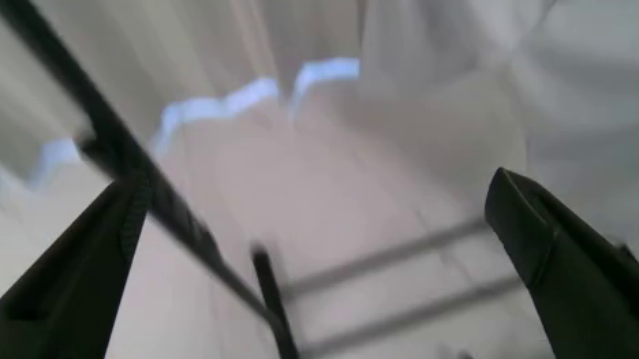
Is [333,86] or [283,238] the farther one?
[333,86]

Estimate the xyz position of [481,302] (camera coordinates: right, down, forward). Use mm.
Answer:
(338, 260, 954)

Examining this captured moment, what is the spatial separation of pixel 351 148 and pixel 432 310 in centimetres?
45.4

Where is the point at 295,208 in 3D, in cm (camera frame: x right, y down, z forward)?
(-6.2, 7.3, 110.9)

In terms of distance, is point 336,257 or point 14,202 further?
point 14,202

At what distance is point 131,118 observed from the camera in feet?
3.752

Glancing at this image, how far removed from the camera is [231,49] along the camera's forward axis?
113.8cm

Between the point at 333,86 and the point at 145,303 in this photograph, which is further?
the point at 333,86

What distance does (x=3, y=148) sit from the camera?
1.121 meters

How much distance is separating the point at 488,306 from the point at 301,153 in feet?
1.885

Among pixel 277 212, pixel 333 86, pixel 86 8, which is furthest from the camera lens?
pixel 333 86

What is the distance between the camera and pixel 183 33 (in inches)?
41.30

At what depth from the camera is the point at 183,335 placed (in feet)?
3.197

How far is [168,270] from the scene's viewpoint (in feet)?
3.467

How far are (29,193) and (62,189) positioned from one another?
4.10 inches

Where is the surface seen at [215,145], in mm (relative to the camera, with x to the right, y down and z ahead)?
(-294, -95, 1231)

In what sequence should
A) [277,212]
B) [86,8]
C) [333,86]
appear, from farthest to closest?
[333,86] > [277,212] > [86,8]

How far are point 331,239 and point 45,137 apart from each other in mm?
851

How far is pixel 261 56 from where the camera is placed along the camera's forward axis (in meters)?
1.175

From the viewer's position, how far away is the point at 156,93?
3.816 feet

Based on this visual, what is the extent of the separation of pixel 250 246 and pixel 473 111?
67.5cm

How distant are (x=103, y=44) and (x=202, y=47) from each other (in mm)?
234

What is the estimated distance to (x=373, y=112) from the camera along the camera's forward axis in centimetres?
123.1
